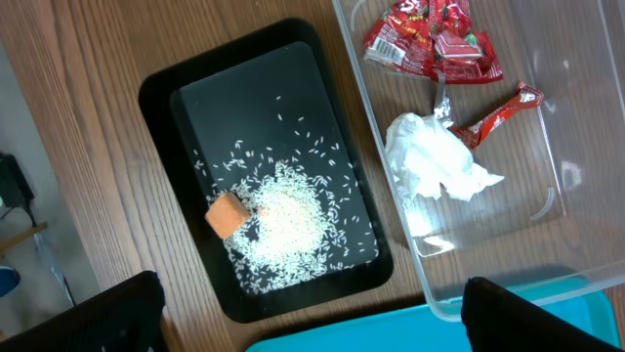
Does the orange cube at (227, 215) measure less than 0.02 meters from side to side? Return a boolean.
false
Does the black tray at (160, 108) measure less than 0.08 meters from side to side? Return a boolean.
false
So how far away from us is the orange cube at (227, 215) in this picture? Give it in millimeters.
That's 333 millimeters.
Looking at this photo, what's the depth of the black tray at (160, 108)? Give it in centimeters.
Around 33.3 centimeters.
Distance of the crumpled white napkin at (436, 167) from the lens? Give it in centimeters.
Close to 27.9 centimeters.
